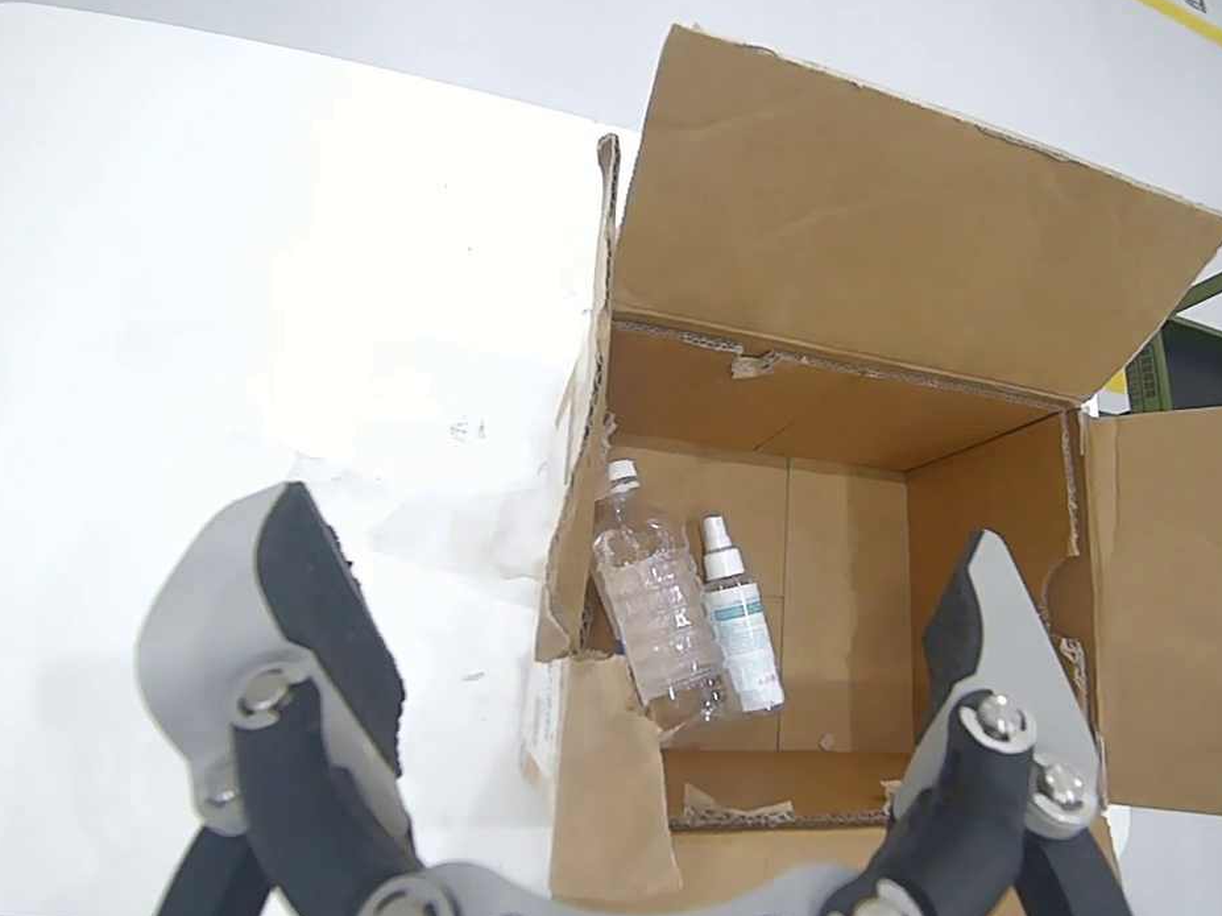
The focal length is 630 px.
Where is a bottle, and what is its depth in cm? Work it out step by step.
Position in the image: (642, 555)
Edges: (607, 611), (698, 580)
Apparent size = √((698 - 607)² + (611 - 580)²) = 96 px
Physical size ≈ 6.4 cm
Distance = focal length · physical size / apparent size = 630 · 6.4 / 96 = 42.0 cm
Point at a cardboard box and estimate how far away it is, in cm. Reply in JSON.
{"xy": [858, 313], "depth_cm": 32.2}
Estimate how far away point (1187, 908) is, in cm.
125.7
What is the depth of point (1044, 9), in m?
1.757
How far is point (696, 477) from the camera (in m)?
0.475
